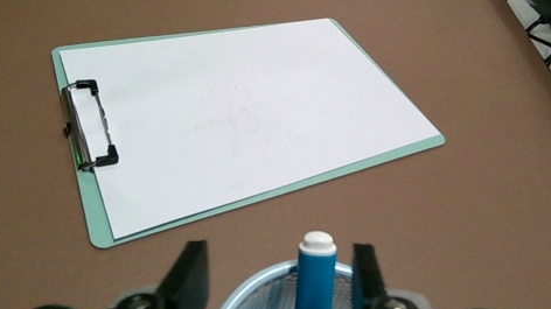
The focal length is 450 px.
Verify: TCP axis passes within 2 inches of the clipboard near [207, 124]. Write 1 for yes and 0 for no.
0
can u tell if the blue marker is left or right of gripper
Right, I think.
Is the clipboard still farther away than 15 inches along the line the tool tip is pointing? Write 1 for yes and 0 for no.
0
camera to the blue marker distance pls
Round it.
Roughly 7 inches from the viewpoint.
